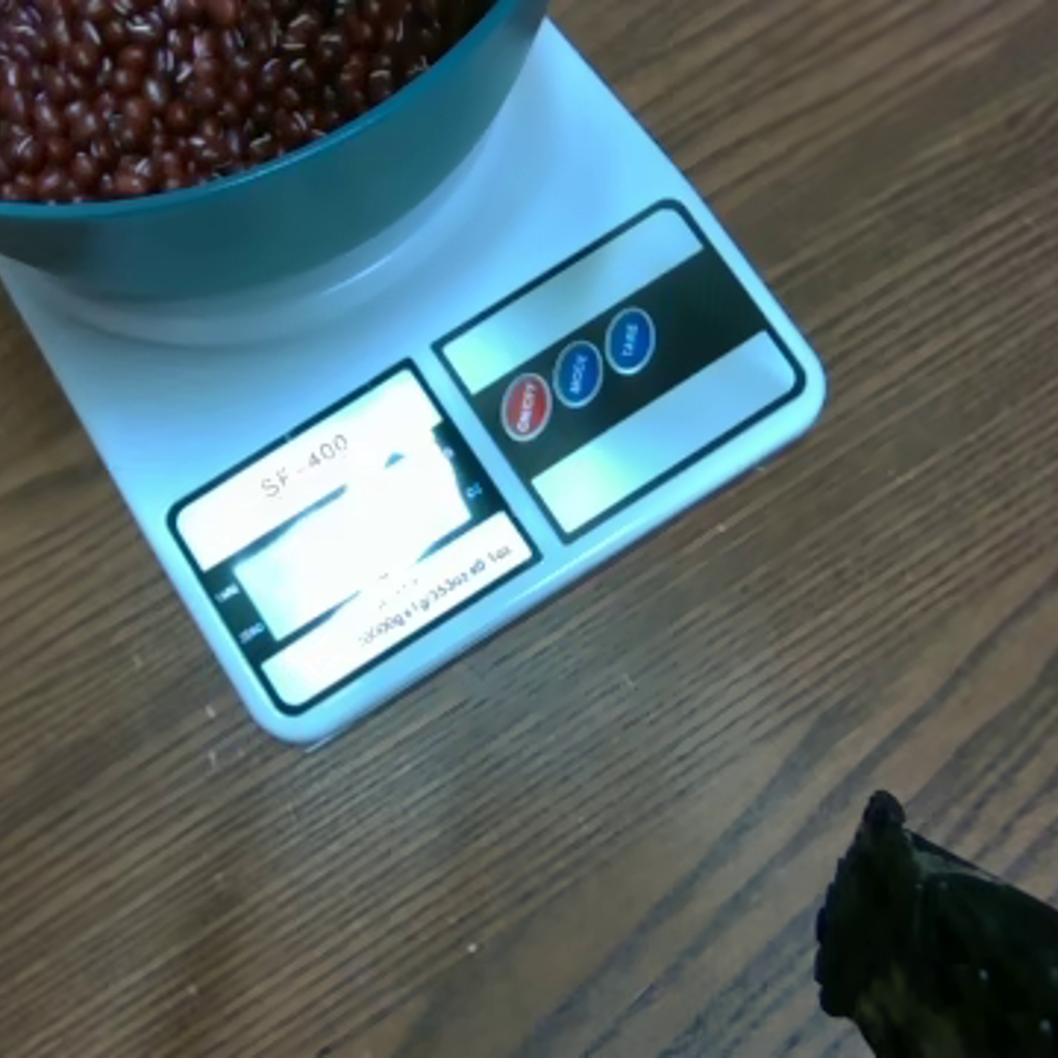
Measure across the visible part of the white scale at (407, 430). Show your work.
True size ≈ 15.0 cm
Opposite edges: (137, 513), (687, 180)
Apparent size = √((687 - 137)² + (513 - 180)²) = 643 px
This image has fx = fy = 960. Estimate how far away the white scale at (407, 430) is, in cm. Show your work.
Depth = focal length × true size / apparent size = 960 × 15.0 / 643 = 22.4 cm
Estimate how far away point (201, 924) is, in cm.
21.4
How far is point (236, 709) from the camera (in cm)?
22.6
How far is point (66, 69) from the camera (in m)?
0.208
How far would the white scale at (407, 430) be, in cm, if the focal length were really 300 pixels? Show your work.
Depth = focal length × true size / apparent size = 300 × 15.0 / 643 = 7.0 cm
